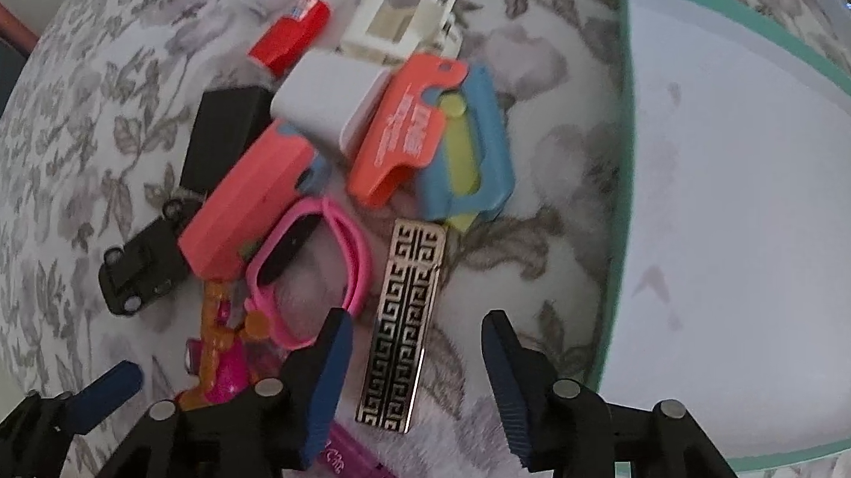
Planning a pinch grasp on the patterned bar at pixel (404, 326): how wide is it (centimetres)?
1.9 cm.
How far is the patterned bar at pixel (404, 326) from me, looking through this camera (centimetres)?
13.0 cm.
